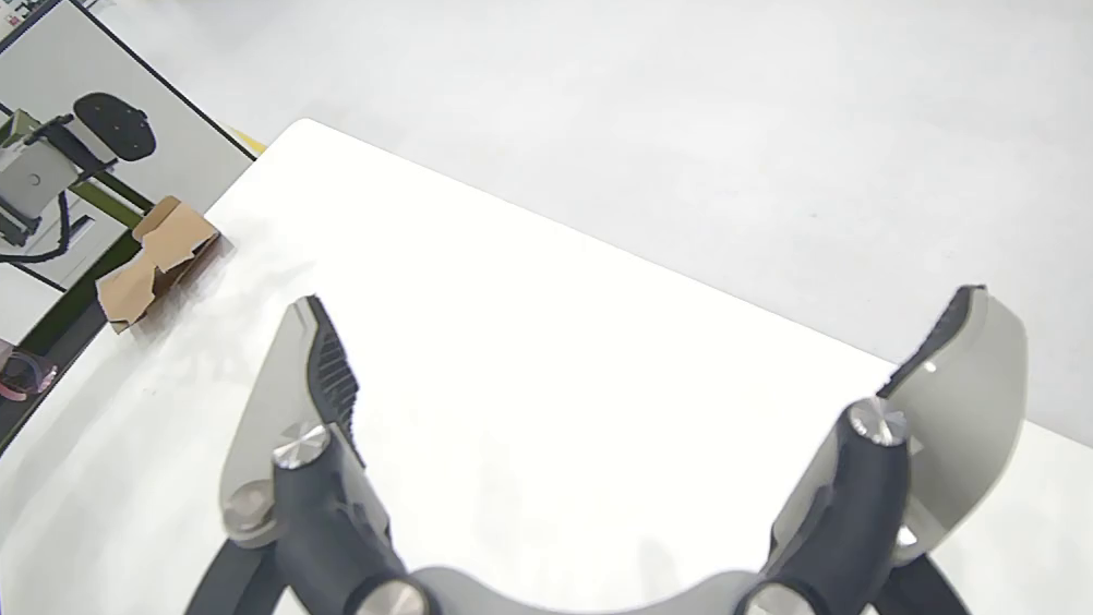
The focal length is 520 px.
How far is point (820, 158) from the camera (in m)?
1.126
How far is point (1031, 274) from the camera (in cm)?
83.0
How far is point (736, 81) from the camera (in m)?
1.364
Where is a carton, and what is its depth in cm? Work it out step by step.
Pixel: (153, 261)
Edge pixels: (103, 310), (195, 212)
Apparent size = sqrt((195 - 103)**2 + (310 - 212)**2) = 134 px
Physical size ~ 14.5 cm
Depth = focal length * physical size / apparent size = 520 * 14.5 / 134 = 56.3 cm
